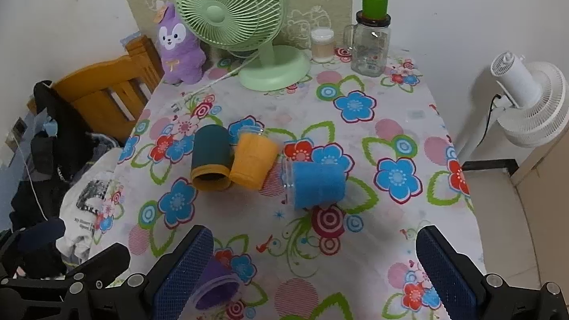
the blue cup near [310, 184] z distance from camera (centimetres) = 31.7
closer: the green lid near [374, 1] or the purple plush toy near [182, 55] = green lid
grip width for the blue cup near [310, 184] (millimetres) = 60
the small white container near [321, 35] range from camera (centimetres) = 52.0
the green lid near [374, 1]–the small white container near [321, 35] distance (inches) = 6.4
